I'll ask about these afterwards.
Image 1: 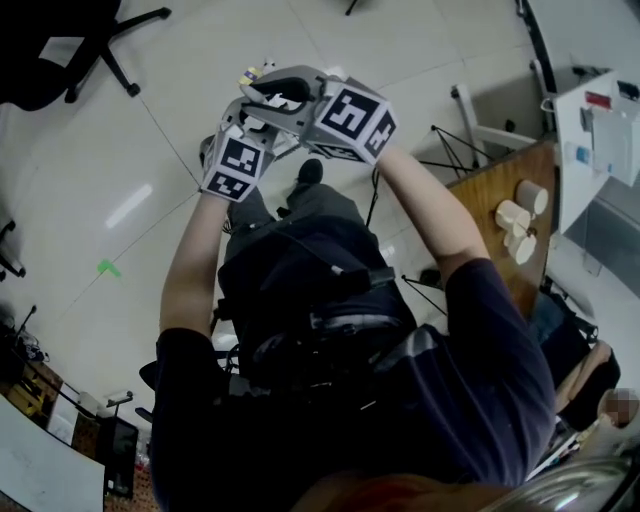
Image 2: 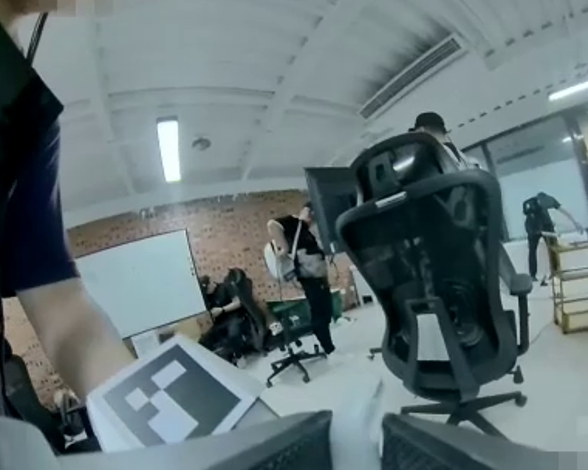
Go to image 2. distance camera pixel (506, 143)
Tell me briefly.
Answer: 10.6 ft, roughly.
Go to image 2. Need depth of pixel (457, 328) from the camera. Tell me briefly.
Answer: Around 1.9 ft.
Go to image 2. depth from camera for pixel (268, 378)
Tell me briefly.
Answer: Approximately 6.6 ft.
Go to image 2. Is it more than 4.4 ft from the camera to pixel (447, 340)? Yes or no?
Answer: No.
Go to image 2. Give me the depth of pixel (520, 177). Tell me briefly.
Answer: Roughly 10.1 ft.
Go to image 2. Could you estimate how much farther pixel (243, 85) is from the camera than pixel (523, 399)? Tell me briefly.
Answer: 6.1 ft.
